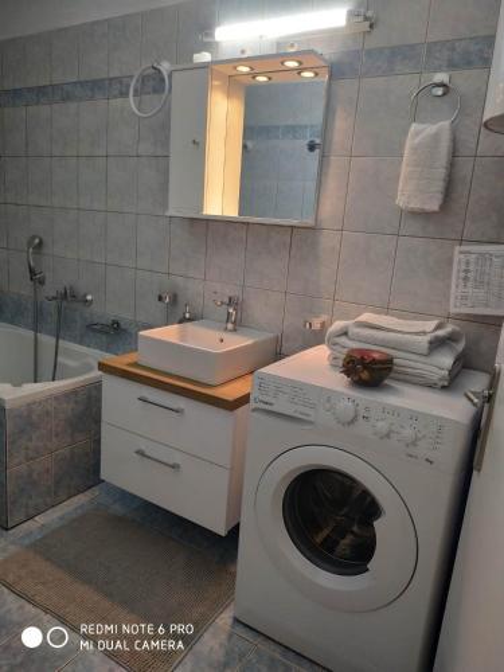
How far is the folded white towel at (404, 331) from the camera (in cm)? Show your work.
Opposite edges: (348, 328), (459, 340)
Physical size ≈ 35.3 cm
Size in the image = √((459 − 348)² + (340 − 328)²) = 112 px
Focal length ≈ 480 px
Depth = focal length × physical size ÷ size in the image = 480 × 35.3 ÷ 112 = 151.3 cm
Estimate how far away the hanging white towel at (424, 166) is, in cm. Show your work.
Opposite edges: (432, 123), (418, 212)
Physical size ≈ 30.6 cm
Size in the image = √((432 − 418)² + (212 − 123)²) = 90 px
Depth = focal length × physical size ÷ size in the image = 480 × 30.6 ÷ 90 = 163.2 cm
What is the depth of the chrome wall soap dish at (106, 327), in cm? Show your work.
Opposite edges: (87, 329), (121, 324)
Physical size ≈ 18.7 cm
Size in the image = √((121 − 87)² + (329 − 324)²) = 34 px
Depth = focal length × physical size ÷ size in the image = 480 × 18.7 ÷ 34 = 264.0 cm
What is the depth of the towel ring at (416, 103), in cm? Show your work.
Opposite edges: (410, 103), (460, 103)
Physical size ≈ 16.8 cm
Size in the image = 460 − 410 = 50 px
Depth = focal length × physical size ÷ size in the image = 480 × 16.8 ÷ 50 = 161.3 cm
